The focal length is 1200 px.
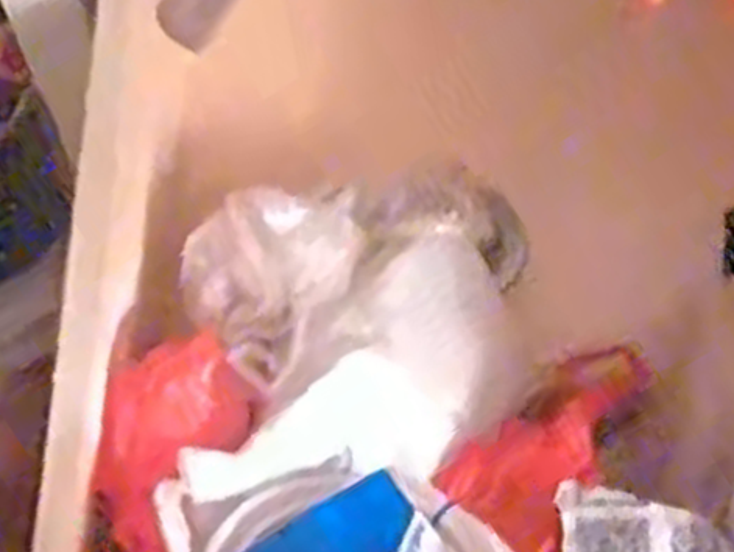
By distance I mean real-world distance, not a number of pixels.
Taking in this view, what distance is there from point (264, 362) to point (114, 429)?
76 millimetres

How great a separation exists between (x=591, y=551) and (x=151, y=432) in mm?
210

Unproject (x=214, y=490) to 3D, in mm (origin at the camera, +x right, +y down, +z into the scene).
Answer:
(-69, 96, 538)

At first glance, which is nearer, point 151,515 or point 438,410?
point 151,515

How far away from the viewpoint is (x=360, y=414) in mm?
574

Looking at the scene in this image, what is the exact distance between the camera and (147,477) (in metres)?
0.545

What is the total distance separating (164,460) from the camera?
54.8cm

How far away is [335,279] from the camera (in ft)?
1.966

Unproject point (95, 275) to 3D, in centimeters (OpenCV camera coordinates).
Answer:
(-12.6, 0.0, 56.5)

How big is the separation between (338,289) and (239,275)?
0.053 metres

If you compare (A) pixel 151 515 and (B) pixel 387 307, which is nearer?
(A) pixel 151 515

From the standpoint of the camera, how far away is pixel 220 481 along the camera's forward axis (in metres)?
0.538

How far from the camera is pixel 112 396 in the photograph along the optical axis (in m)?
0.565

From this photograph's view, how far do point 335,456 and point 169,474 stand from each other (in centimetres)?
7.9

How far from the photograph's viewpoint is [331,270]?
0.598 m

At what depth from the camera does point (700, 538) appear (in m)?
0.533

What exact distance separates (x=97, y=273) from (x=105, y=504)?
10.7cm

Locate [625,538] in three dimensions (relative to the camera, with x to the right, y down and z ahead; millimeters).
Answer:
(118, 120, 541)

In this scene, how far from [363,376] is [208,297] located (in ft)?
0.274

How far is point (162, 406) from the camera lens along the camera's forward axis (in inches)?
22.09
